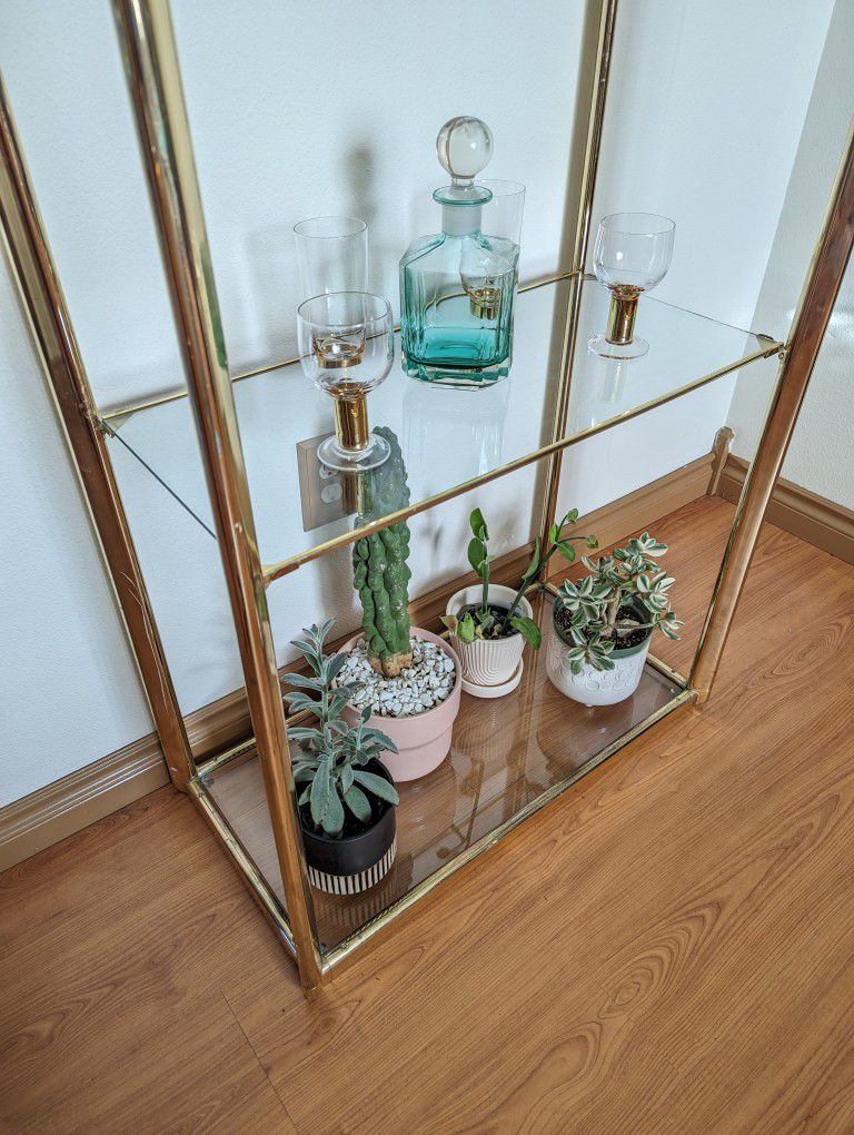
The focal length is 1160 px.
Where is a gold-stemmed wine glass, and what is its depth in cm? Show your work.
Pixel: (628, 275)
Edge pixels: (614, 357), (639, 214)
Apparent span = √((639 − 614)² + (357 − 214)²) = 145 px
True span ≈ 13.5 cm
Depth = focal length × true span / apparent span = 1160 × 13.5 / 145 = 108.0 cm
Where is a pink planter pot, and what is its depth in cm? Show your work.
Pixel: (417, 728)
Edge pixels: (408, 779), (430, 632)
Apparent span = √((430 − 408)² + (779 − 632)²) = 149 px
True span ≈ 14.9 cm
Depth = focal length × true span / apparent span = 1160 × 14.9 / 149 = 116.0 cm
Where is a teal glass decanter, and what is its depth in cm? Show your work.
Pixel: (464, 270)
Edge pixels: (453, 384), (477, 118)
Apparent span = √((477 − 453)² + (384 − 118)²) = 267 px
True span ≈ 22.6 cm
Depth = focal length × true span / apparent span = 1160 × 22.6 / 267 = 98.2 cm
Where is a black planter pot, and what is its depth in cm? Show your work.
Pixel: (353, 849)
Edge pixels: (320, 889), (394, 782)
Apparent span = √((394 − 320)² + (889 − 782)²) = 130 px
True span ≈ 11.9 cm
Depth = focal length × true span / apparent span = 1160 × 11.9 / 130 = 106.2 cm
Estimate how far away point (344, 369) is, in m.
0.94
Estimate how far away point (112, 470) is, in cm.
97.0
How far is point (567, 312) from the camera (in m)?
1.15
